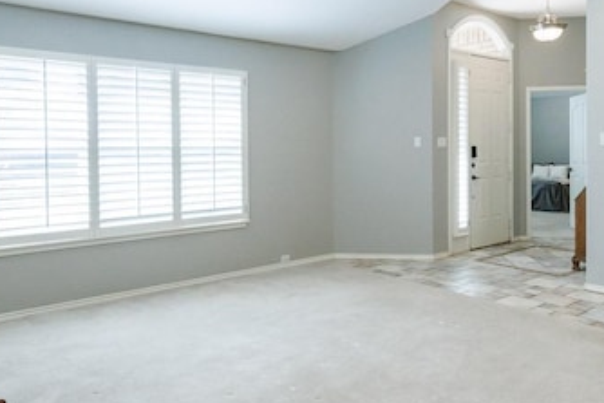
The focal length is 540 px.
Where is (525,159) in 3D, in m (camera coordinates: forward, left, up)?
(7.18, -2.97, 0.57)

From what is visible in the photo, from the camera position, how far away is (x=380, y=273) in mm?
5504

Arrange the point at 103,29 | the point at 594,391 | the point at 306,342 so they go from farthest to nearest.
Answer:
the point at 103,29, the point at 306,342, the point at 594,391

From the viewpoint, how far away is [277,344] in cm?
359

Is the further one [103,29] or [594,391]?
[103,29]

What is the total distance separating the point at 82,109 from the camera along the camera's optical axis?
435 centimetres

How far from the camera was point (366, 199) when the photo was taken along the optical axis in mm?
6236

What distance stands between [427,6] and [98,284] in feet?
13.6

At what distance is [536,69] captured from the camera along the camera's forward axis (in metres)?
7.03

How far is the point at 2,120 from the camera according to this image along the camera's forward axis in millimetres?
3997

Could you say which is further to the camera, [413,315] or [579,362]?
[413,315]

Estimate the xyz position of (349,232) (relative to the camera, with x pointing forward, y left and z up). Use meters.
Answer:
(6.37, -0.56, -0.35)

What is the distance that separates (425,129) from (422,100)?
32 cm

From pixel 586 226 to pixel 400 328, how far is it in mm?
2250

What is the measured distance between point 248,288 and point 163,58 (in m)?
2.24

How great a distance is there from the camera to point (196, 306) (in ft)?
14.7

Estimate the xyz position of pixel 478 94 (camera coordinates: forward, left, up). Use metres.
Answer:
(6.52, -2.15, 1.32)

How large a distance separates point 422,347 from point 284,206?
2.72 meters

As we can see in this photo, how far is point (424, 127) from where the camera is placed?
5846mm

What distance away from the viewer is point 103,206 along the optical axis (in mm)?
4554

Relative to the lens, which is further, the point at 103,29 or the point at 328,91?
the point at 328,91

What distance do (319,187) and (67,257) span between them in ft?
9.37

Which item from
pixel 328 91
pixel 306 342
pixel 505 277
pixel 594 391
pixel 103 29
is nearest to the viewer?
pixel 594 391
